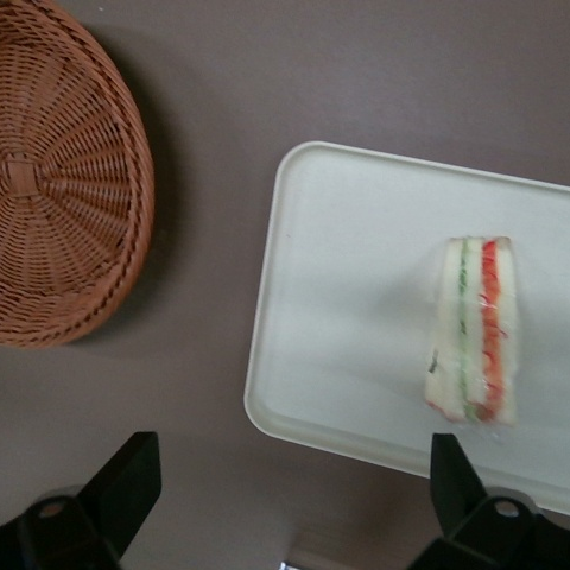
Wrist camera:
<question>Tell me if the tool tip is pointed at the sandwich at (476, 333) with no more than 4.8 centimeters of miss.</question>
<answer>Nope.</answer>
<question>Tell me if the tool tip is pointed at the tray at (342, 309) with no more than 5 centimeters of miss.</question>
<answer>Yep.</answer>
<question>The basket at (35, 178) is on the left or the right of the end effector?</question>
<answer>Left.</answer>
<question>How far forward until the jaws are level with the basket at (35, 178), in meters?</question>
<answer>Around 0.271 meters.</answer>
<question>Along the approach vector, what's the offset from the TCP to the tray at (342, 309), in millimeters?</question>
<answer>Around 238 millimeters.</answer>
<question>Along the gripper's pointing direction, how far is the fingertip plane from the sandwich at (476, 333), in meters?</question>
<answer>Around 0.178 meters.</answer>
